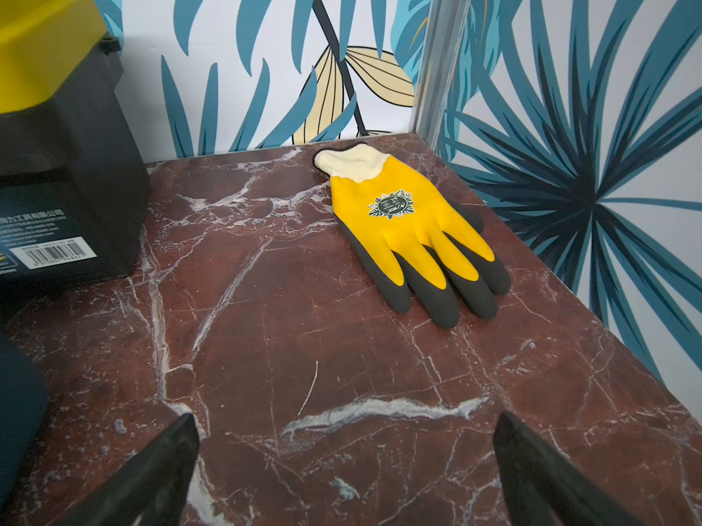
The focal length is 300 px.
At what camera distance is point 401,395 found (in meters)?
0.196

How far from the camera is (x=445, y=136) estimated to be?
45.8 cm

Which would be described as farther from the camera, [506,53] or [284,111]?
[284,111]

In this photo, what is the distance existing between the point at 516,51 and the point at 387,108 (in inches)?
7.24

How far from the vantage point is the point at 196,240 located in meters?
0.276

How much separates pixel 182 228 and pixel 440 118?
0.393 metres

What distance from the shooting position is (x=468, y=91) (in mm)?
397

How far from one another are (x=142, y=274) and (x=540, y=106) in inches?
16.05

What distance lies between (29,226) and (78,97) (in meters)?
0.083

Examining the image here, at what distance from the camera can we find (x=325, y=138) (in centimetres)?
45.5

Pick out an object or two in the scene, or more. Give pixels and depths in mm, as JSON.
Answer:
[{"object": "yellow-and-black toolbox", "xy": [21, 137], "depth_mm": 143}, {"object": "yellow work glove", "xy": [409, 227], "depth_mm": 265}]

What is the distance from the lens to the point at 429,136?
482mm

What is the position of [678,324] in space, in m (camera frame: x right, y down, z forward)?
(0.251, 0.044, 0.234)

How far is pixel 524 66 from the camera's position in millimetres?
315

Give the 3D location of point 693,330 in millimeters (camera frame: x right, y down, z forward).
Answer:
(253, 46, 226)

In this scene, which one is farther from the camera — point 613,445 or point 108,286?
point 108,286

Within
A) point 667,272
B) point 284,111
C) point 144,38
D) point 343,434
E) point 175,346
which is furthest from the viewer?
point 284,111

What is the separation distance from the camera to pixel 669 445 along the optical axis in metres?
0.186
